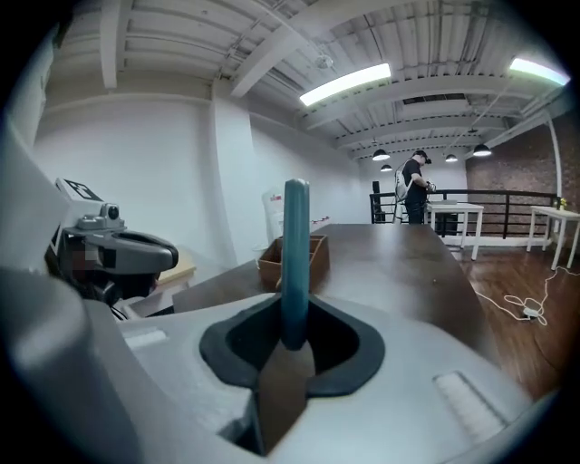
Input: hey which is further back, pixel (x=221, y=263) or pixel (x=285, y=283)
Output: Pixel (x=221, y=263).
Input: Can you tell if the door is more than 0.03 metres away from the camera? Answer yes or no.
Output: Not found.
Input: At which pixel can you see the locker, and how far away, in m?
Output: Can't see any locker.
Input: Check which of the slim blue-grey utility knife and pixel (x=348, y=239) is farther from the camera.
Output: Pixel (x=348, y=239).
